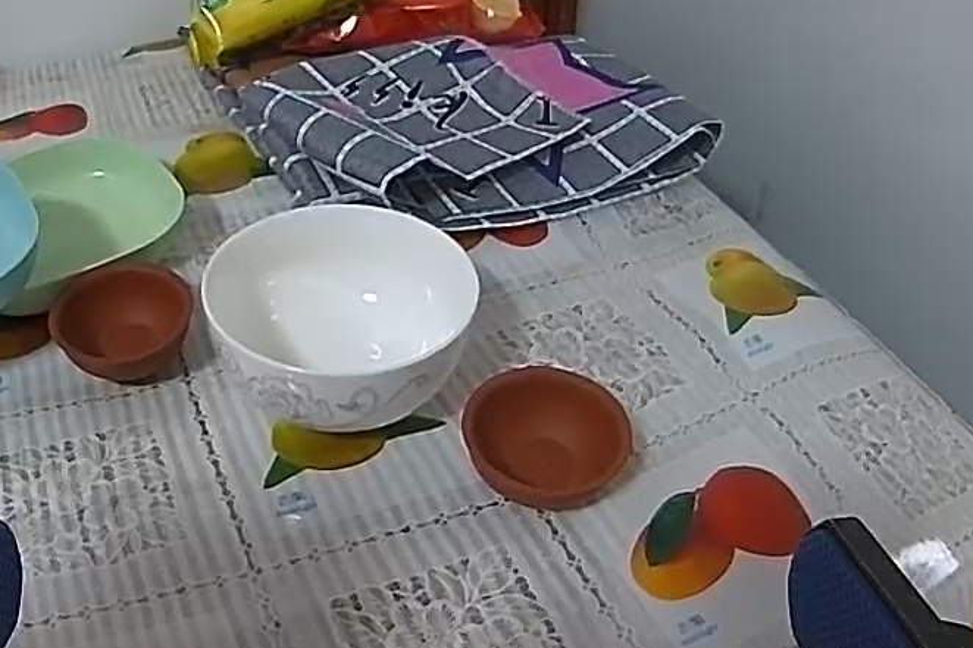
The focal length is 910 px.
Q: Is the green plate at 106,197 positioned on the right or on the left of the white bowl at 343,310, as seen in the image?
A: Left.
Q: I need the image direction: is the white bowl at 343,310 up or down from the green plate at 106,197 in this shot?
A: Down.
Q: Does the white bowl at 343,310 come in narrower than 5.3 cm? Answer yes or no.
A: No.
